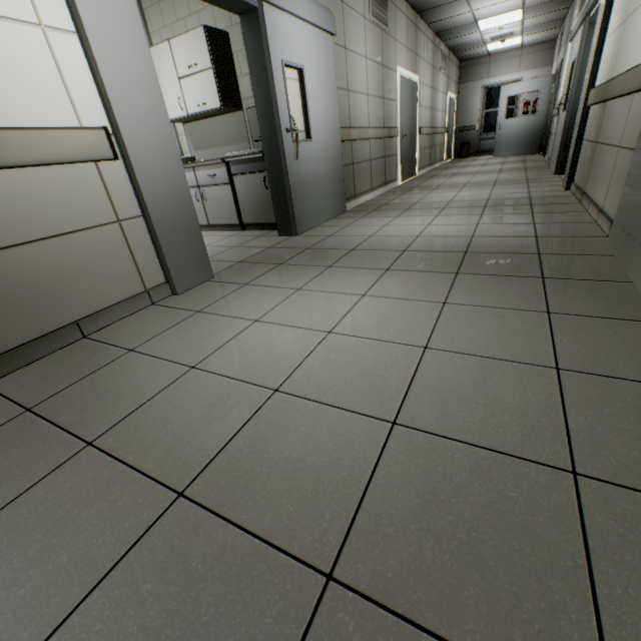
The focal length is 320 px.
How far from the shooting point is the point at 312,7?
3.49 meters

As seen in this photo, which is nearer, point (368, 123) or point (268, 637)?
point (268, 637)

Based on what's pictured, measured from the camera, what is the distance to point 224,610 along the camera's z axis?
0.70 m

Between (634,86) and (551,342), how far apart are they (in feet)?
7.76

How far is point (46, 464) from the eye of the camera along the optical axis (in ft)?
3.70

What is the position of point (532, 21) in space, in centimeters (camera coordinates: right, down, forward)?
(564, -796, 853)

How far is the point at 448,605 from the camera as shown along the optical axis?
66cm

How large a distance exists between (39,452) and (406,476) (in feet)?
4.30

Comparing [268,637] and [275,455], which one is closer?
[268,637]

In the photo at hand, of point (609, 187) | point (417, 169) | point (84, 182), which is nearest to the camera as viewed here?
point (84, 182)

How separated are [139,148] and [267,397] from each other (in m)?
1.92

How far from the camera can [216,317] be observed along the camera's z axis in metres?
2.05

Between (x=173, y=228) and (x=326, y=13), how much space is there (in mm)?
3387

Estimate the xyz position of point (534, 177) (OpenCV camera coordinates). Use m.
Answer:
(3.93, -2.62, 5.89)

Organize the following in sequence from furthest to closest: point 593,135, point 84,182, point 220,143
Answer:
1. point 220,143
2. point 593,135
3. point 84,182

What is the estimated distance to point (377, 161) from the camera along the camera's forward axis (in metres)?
6.05

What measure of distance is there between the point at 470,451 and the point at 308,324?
3.52 ft

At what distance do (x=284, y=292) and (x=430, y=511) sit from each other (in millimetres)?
1710

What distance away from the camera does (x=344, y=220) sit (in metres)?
4.41

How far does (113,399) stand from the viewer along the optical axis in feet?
4.66

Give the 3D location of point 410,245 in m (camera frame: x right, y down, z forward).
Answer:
(0.83, -0.69, 2.97)

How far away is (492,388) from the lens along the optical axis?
1.20m

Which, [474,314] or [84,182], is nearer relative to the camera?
[474,314]
